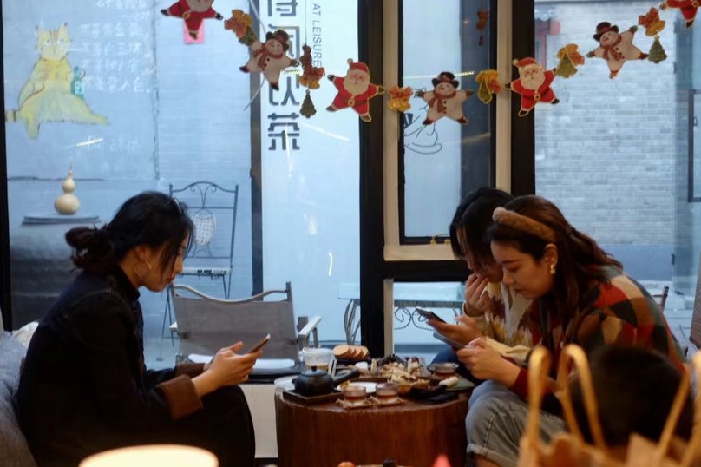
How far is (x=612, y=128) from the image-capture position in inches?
209

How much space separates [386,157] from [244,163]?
0.66m

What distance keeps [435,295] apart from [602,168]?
99 cm

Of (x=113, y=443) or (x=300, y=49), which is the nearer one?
(x=113, y=443)

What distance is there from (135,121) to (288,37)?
809 mm

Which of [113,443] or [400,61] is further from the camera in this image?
[400,61]

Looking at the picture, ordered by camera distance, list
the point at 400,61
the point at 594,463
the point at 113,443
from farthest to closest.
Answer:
the point at 400,61
the point at 113,443
the point at 594,463

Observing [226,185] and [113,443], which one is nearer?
[113,443]

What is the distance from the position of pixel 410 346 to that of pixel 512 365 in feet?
5.74

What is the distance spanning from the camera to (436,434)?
3.83 m

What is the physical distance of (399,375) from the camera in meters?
4.17

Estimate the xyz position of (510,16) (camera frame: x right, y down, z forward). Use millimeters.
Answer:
(726, -982, 5138)

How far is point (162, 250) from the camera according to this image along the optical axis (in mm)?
3609

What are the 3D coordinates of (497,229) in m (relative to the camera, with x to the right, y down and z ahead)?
(0.45, -0.01, 3.43)

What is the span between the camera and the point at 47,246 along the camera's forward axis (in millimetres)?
5319

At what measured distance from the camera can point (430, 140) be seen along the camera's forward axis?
521 centimetres

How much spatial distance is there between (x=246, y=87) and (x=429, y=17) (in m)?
0.90

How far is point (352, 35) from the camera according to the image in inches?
204

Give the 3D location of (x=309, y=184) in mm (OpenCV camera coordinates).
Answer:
(-191, -228, 5286)

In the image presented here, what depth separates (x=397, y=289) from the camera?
529cm

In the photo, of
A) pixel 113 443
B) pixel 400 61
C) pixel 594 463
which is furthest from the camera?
pixel 400 61

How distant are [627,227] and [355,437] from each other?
2141 millimetres

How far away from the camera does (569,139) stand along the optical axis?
5299 mm
